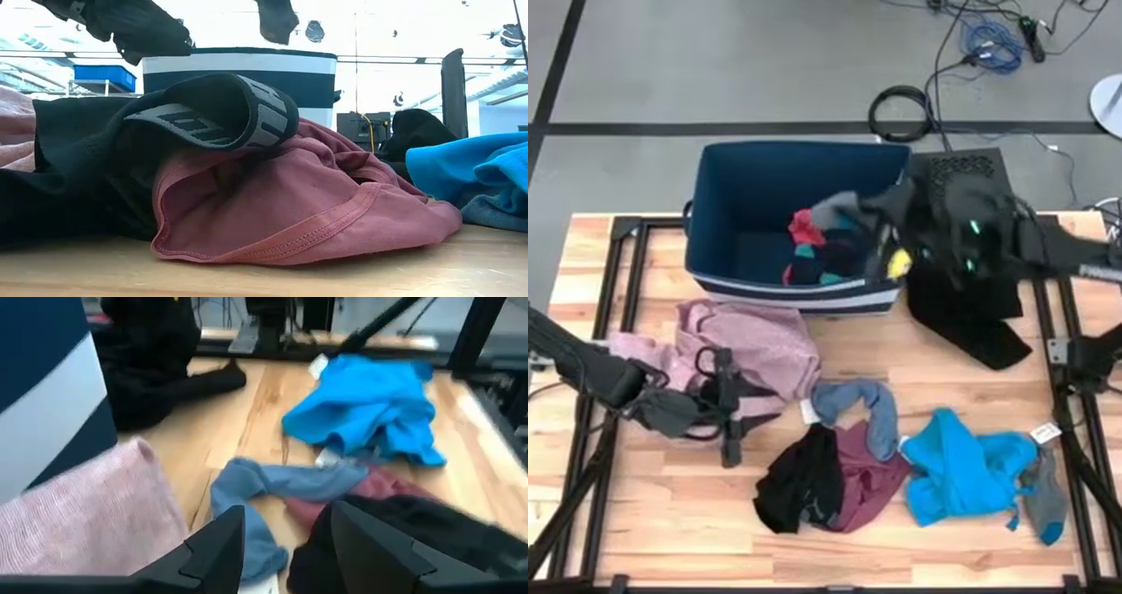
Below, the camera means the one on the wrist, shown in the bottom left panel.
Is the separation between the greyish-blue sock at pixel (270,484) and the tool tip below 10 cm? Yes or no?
No

